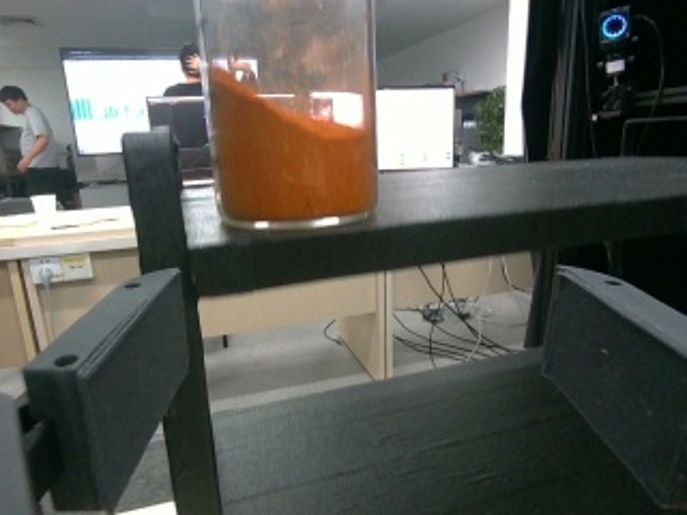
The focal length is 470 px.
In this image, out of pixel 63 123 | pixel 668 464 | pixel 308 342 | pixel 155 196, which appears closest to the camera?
pixel 668 464

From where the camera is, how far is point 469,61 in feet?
16.504

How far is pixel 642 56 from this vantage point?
1.223m

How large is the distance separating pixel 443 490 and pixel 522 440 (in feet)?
0.220

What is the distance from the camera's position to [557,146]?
1.506 metres

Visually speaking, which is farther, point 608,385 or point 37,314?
point 37,314

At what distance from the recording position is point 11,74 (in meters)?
4.252

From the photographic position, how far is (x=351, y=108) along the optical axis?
0.480 ft

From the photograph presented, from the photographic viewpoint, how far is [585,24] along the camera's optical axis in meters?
1.333

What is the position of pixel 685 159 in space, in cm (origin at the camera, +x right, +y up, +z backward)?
(25.7, 7.3, -35.8)

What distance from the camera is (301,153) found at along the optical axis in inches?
5.63

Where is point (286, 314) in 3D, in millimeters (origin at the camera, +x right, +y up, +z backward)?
(-184, -183, -1497)

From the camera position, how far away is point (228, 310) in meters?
1.438

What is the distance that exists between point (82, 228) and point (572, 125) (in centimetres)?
150.8

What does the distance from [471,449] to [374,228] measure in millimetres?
185

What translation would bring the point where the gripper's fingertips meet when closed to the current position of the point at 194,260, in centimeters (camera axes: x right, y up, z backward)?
(-4.8, 0.7, -1.7)

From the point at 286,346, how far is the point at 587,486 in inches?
76.79

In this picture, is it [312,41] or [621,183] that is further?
[621,183]

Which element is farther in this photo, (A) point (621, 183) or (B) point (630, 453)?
(A) point (621, 183)

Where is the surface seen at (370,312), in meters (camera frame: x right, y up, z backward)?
(0.089, -0.187, -1.592)

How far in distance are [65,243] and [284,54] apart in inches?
53.67

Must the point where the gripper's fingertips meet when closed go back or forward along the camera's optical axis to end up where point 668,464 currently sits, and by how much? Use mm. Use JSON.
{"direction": "back", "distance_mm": 44}

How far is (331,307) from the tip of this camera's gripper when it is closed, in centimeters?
143.6

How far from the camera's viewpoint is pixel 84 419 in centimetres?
6.2

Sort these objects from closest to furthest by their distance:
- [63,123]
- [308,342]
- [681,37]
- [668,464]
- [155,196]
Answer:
[668,464] < [155,196] < [681,37] < [308,342] < [63,123]

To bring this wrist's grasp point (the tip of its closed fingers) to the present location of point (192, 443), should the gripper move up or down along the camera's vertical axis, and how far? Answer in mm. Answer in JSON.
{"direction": "down", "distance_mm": 55}

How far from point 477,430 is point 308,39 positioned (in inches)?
9.73
